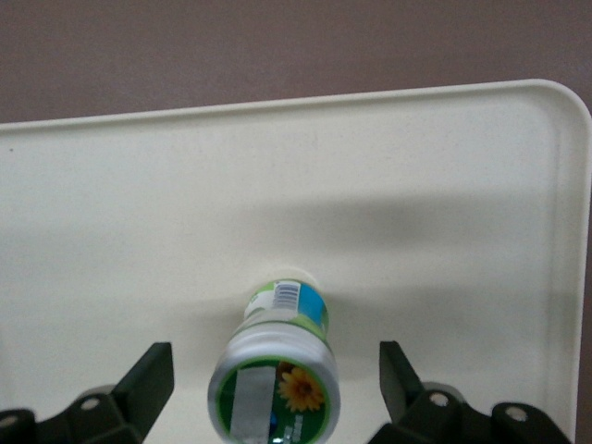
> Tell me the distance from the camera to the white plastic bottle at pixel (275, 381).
14.0 centimeters.
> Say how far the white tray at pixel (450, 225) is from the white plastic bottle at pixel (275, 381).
13.7 centimeters.
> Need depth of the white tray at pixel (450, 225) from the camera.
21.2 centimeters.
